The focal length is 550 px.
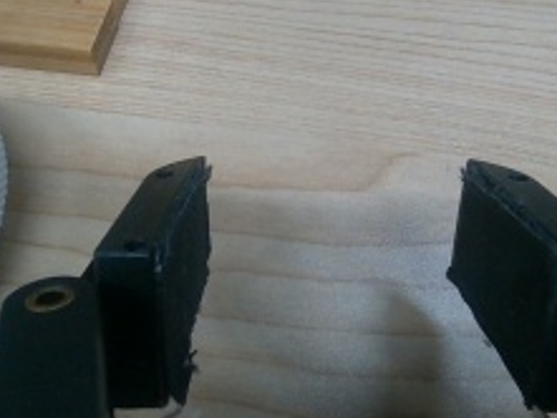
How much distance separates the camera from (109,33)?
0.157 metres

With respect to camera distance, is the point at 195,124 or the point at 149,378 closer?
the point at 149,378

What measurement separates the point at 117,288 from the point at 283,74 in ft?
0.339

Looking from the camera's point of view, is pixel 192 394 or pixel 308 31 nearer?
pixel 192 394

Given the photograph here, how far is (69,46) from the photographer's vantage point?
148 mm

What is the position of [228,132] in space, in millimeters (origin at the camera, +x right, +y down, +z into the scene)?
(-14, -21, 147)

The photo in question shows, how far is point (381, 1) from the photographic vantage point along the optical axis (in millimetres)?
179

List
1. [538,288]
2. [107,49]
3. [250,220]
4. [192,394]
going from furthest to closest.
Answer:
1. [107,49]
2. [250,220]
3. [192,394]
4. [538,288]

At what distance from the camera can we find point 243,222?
13.3 centimetres

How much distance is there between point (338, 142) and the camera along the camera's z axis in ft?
0.484

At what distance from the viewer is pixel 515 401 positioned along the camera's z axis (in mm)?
115

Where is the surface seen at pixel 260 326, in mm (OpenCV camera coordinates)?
(-4, 25, 120)

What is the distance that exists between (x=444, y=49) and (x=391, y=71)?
2.1 cm

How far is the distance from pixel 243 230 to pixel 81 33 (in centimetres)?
7.3

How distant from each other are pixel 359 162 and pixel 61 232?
76 millimetres

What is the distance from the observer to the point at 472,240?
9.2 centimetres

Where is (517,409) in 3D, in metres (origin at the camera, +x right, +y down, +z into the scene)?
(0.049, 0.041, 0.114)

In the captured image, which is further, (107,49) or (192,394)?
(107,49)

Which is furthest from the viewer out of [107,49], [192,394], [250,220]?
[107,49]

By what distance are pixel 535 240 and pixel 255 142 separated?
0.279ft

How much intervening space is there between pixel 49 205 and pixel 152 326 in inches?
2.82

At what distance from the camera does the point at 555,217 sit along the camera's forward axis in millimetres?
77

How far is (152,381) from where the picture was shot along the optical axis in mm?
76
